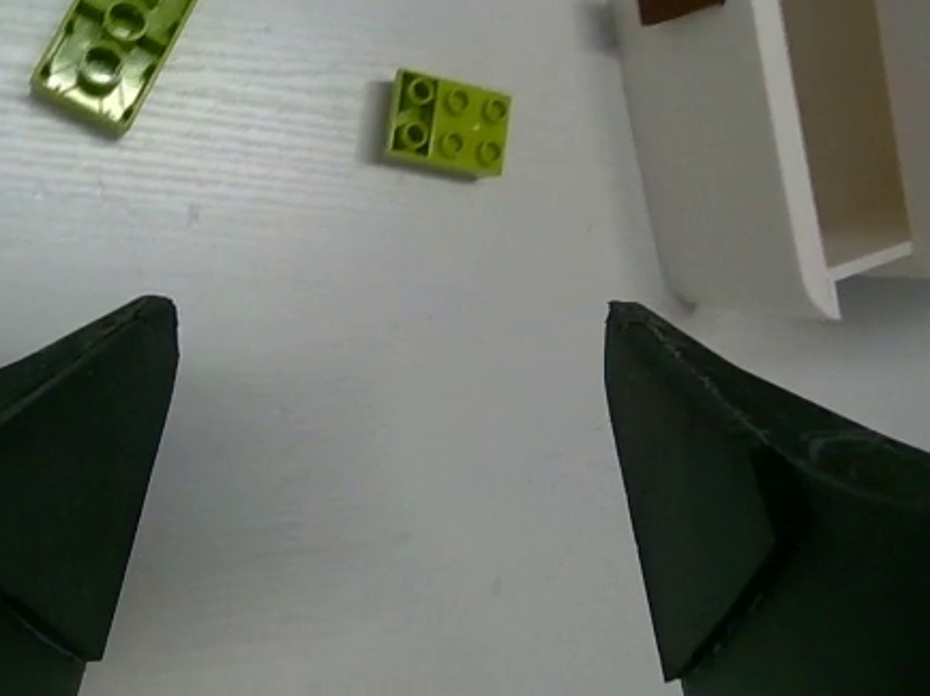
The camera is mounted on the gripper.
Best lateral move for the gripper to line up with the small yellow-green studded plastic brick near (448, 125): right.
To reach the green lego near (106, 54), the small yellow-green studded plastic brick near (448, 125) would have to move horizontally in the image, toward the left.
